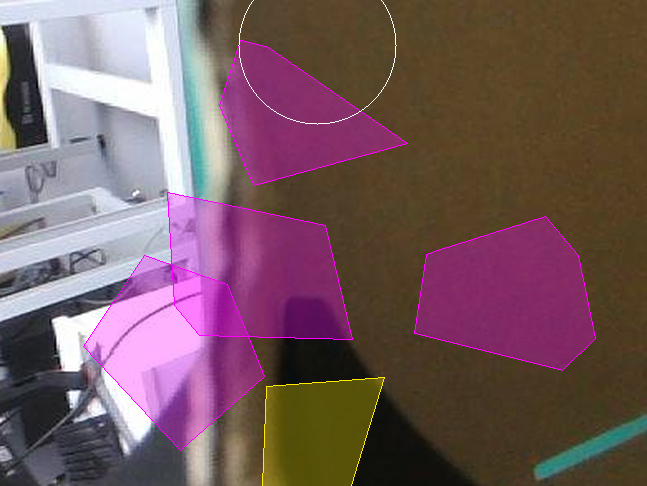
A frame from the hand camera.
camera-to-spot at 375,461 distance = 79 mm
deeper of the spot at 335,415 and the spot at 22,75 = The spot at 22,75
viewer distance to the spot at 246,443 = 83 mm
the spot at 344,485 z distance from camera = 75 mm
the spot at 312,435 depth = 84 mm
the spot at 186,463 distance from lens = 78 mm
